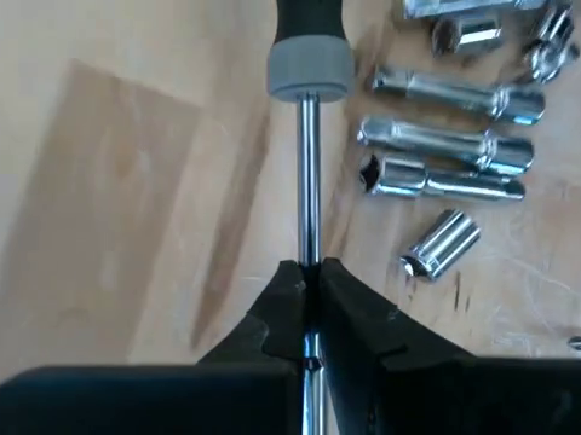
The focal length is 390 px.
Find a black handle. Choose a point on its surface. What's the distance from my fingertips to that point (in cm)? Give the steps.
Where the fingertips would meet: at (310, 284), depth ≈ 10.9 cm
Black handle: at (309, 17), depth ≈ 9.0 cm
Ahead = object depth − fingertip depth = 9.0 − 10.9 = -1.9 cm
Right of the fingertips ≈ -0.2 cm
Down from the fingertips ≈ -6.5 cm
Straight-line distance = √(ahead² + right² + down²) = √((-1.9)² + (-0.2)² + (-6.5)²) = 6.8 cm
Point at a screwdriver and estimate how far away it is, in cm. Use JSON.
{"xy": [311, 65], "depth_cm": 8.8}
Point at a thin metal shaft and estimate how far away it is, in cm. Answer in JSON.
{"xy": [309, 134], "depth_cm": 9.5}
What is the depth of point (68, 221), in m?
0.118
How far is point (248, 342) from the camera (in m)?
0.063
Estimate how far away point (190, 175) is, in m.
0.129
